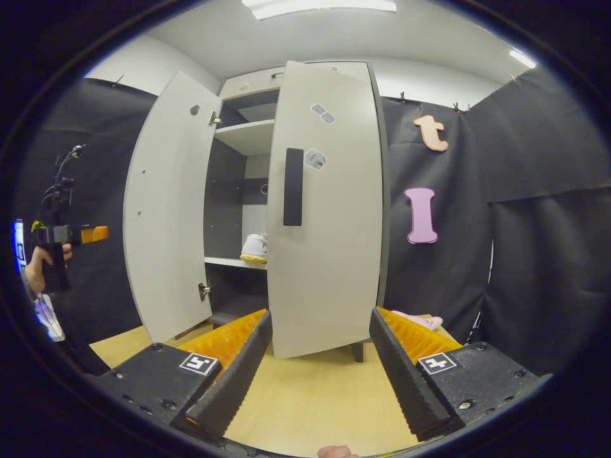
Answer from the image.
Looking through the camera, the spot at [420, 296] is about 871 millimetres away.
Of the two, the spot at [156, 208] and the spot at [238, 216], the one nearest the camera is the spot at [156, 208].
The camera depth at the spot at [255, 334] is 110 millimetres.
Between the spot at [351, 140] and the spot at [216, 173], the lens is nearest to the spot at [351, 140].
Going straight from the spot at [238, 216] to the spot at [420, 296] covers 964 millimetres.
Relative to the camera, the spot at [456, 151] sits at a depth of 843 millimetres.
